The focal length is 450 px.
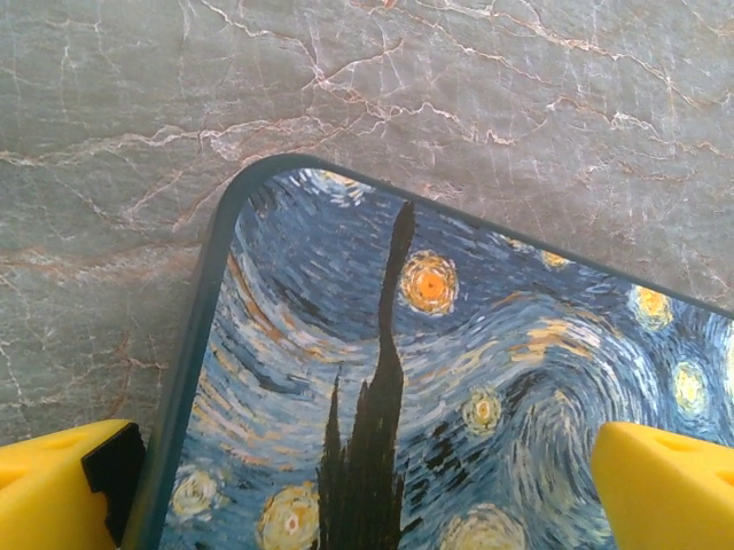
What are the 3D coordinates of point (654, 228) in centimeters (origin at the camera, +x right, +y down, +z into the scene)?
(16.2, -2.6, 24.8)

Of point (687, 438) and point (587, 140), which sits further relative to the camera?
point (587, 140)

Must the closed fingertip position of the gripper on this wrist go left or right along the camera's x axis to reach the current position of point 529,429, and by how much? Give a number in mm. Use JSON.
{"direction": "right", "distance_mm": 33}

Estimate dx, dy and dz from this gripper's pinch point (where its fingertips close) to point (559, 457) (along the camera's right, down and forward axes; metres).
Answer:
(0.041, 0.004, 0.001)

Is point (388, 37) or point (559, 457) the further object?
point (388, 37)

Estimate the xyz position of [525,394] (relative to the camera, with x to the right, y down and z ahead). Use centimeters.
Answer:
(3.4, 2.5, 9.3)

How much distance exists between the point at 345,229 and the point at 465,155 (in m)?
0.13

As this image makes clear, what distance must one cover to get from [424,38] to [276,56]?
0.07m

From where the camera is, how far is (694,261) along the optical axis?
0.26 meters

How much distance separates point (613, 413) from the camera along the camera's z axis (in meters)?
0.10

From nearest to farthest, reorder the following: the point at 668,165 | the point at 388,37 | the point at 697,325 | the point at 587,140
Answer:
1. the point at 697,325
2. the point at 388,37
3. the point at 587,140
4. the point at 668,165

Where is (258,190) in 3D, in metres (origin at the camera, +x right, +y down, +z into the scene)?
(-0.018, -0.015, 0.079)

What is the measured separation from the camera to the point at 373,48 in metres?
0.18

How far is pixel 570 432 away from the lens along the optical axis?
0.10 meters

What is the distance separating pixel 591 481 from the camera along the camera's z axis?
0.10 m

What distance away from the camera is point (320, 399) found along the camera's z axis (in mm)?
79

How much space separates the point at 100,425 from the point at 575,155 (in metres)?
0.23

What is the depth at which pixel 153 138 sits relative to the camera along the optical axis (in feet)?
0.46

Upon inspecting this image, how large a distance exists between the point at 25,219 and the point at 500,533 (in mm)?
140

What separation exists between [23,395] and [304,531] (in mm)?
90

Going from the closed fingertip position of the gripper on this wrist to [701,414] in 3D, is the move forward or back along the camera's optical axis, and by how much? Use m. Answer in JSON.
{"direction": "forward", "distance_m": 0.023}

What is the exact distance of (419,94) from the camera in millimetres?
188

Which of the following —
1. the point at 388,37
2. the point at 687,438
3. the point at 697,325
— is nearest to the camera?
the point at 687,438

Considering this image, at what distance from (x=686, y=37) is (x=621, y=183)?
13.9 cm

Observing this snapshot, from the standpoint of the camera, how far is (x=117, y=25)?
5.51 inches

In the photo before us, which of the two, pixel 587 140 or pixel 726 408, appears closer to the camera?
pixel 726 408

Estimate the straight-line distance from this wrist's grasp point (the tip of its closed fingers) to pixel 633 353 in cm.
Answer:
6.8
